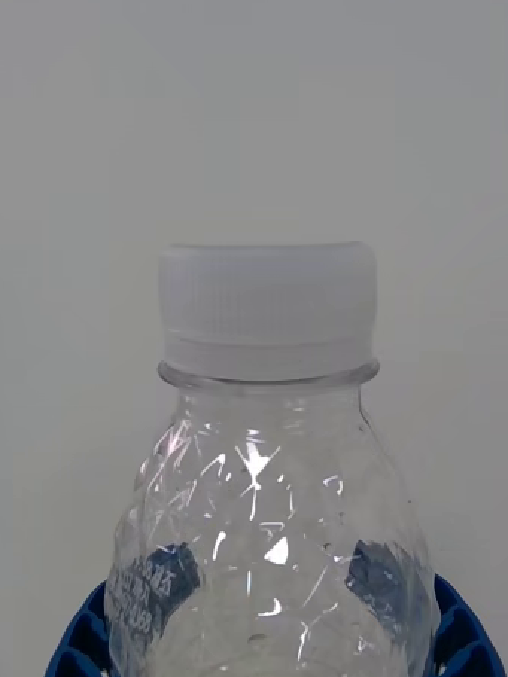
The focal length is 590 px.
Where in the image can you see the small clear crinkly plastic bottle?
[268,563]

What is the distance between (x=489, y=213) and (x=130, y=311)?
7.52 inches

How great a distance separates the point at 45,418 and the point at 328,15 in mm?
291

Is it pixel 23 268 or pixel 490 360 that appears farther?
pixel 23 268

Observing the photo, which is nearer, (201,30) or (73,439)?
(201,30)

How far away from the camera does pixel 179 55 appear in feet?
0.88

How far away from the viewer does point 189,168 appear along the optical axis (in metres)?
0.27

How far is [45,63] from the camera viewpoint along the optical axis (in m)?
0.33

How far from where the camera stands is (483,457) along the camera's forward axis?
7.92 inches

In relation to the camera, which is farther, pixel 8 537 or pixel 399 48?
pixel 8 537

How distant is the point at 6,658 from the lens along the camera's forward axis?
0.50 metres

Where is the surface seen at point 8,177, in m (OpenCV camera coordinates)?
(-0.150, -0.098, 0.369)

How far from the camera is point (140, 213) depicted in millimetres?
299

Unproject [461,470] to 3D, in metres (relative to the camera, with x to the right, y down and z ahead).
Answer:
(0.075, 0.048, 0.207)

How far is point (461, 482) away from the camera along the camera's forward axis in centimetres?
20.8

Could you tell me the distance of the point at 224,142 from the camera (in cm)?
25.9

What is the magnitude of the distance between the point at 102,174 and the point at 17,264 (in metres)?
0.10

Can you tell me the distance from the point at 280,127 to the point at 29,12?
0.606 feet
